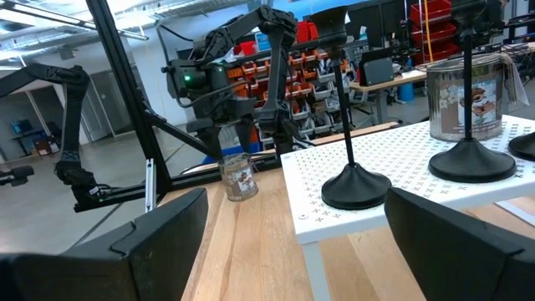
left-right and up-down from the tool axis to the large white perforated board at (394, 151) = right: 15.1 cm, down: 6.6 cm
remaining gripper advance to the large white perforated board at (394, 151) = 23.3 cm
